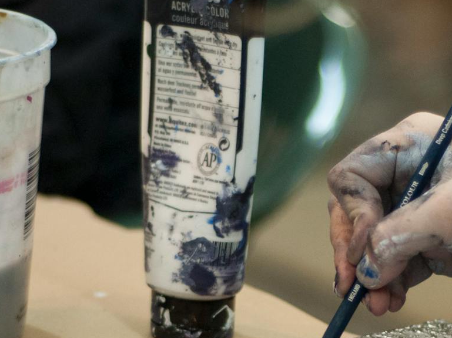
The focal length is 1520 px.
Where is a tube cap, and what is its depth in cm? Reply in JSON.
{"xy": [191, 320], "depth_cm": 79.5}
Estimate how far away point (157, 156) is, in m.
0.769
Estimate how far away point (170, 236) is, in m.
0.773
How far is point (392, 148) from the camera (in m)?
0.774
